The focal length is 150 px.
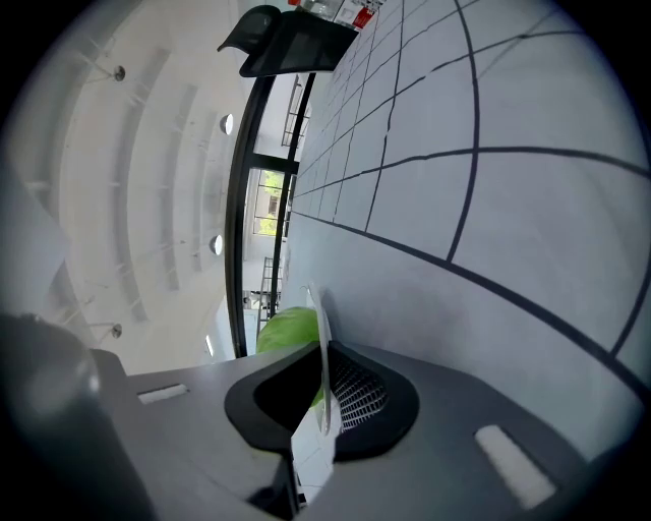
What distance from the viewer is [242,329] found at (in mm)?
778

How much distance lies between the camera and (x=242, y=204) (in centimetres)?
58.1

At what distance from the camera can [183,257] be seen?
353.8cm

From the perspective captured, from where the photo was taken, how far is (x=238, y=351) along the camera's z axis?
0.79 m

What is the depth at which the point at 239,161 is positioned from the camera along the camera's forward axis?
506mm

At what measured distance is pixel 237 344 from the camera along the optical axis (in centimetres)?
77.6

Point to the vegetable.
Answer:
[287, 329]

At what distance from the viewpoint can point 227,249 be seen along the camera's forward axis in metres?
0.61
